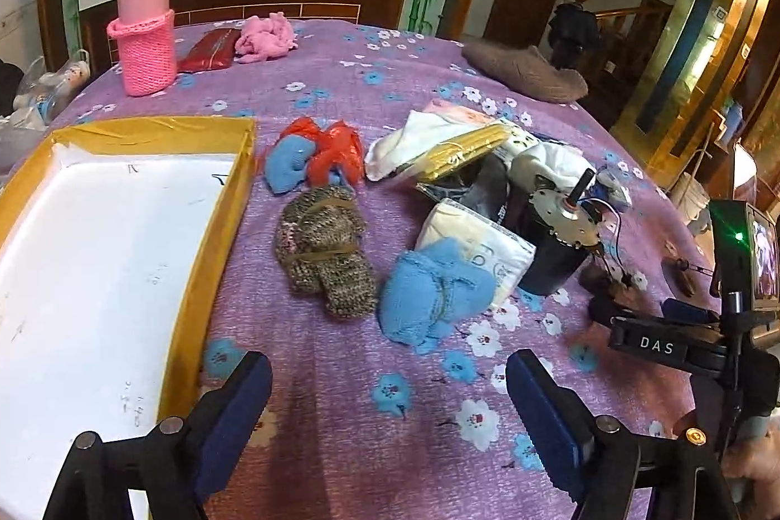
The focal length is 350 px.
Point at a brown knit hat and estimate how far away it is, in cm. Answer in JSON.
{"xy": [317, 251], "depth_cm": 19.1}
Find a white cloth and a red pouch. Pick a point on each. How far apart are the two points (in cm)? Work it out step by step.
White cloth: at (494, 248), depth ≈ 20.9 cm
Red pouch: at (212, 52), depth ≈ 40.1 cm
Difference across the image ≈ 45.2 cm
Depth difference = 40.1 - 20.9 = 19.2 cm
Straight-line distance = √(difference across the image² + depth difference²) = √(45.2² + 19.2²) = 49.1 cm
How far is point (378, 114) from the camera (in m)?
0.366
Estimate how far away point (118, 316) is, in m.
0.170
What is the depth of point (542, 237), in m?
0.219
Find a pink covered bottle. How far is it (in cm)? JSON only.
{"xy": [141, 29], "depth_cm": 26.2}
